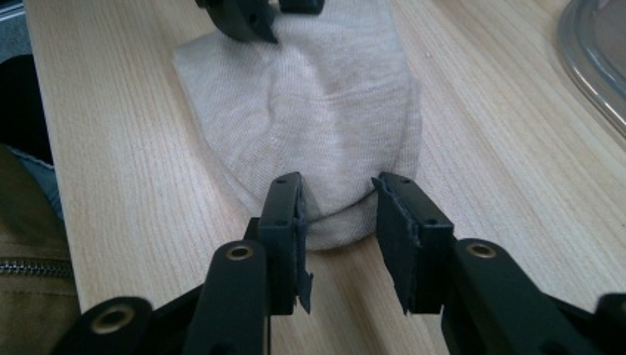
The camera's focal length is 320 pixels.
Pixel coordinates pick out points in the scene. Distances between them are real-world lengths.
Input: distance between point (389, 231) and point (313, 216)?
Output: 2.2 cm.
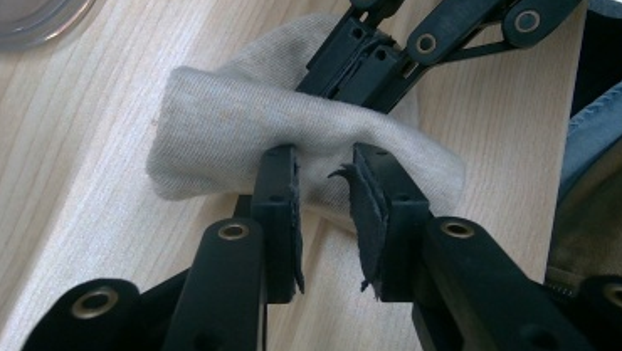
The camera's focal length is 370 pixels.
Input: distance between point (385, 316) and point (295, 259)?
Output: 6.7 cm.
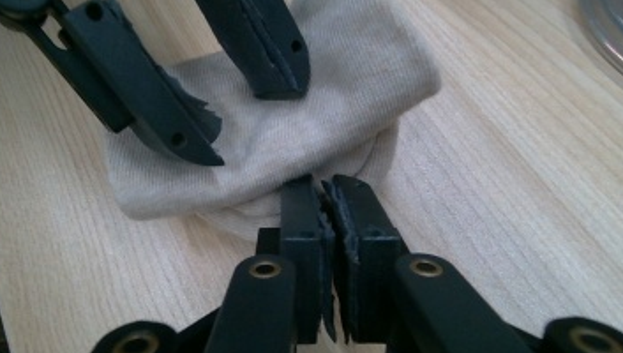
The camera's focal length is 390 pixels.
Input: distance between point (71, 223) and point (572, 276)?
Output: 14.8 cm.
